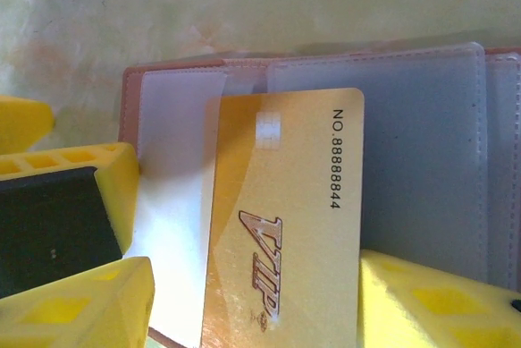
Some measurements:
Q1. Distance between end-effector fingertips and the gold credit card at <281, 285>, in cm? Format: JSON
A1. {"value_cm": 1.1}

